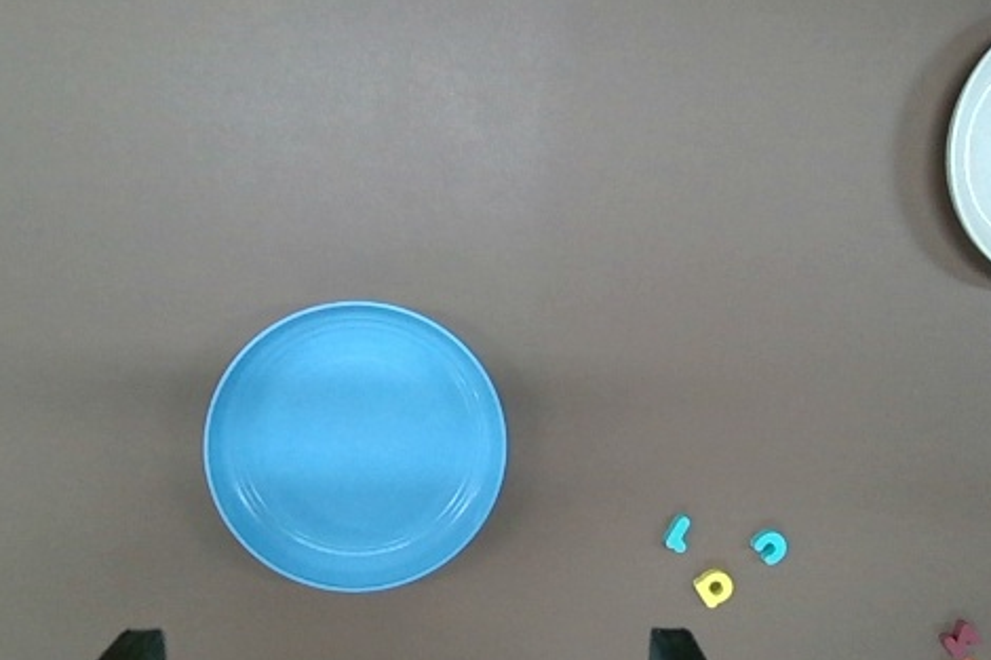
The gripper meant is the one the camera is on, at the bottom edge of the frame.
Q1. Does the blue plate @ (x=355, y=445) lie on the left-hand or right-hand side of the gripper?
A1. left

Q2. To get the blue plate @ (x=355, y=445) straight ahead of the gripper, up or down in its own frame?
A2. down

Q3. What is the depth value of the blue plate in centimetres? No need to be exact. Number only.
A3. 56

